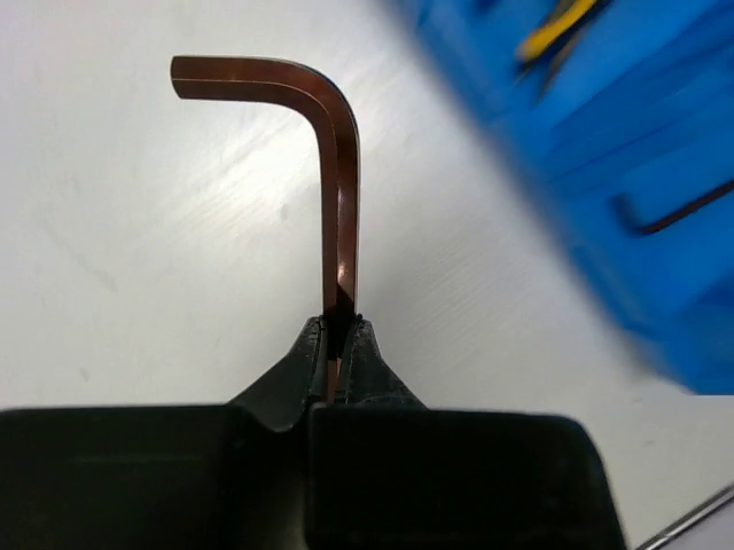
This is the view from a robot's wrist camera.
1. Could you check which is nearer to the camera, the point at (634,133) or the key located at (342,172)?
the key located at (342,172)
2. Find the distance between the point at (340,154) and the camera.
120 millimetres
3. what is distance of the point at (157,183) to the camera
273 millimetres
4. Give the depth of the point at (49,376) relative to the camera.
286 millimetres
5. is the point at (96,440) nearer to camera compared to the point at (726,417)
yep
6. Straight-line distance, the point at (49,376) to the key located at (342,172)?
270 millimetres
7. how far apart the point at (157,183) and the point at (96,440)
271 millimetres
